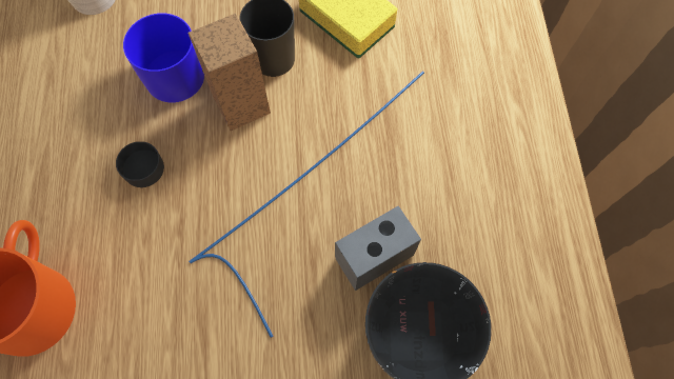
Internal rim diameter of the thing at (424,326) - 110 millimetres
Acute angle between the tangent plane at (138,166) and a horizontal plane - 0 degrees
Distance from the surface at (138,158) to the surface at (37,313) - 198 millimetres
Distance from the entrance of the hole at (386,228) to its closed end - 10 millimetres
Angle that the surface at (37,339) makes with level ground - 90 degrees
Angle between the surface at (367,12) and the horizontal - 0 degrees
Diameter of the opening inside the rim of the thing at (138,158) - 44 millimetres
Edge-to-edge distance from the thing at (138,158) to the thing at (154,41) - 61 millimetres
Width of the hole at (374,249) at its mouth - 15 millimetres
